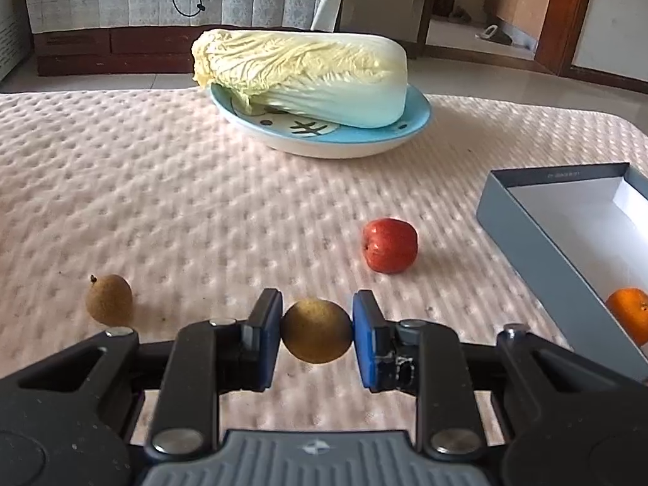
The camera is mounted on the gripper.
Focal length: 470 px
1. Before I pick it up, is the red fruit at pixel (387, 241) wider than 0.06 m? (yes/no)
No
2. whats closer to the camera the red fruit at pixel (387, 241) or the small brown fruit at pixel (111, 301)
The small brown fruit is closest.
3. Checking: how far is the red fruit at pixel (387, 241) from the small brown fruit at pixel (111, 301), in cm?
They're about 15.7 cm apart.
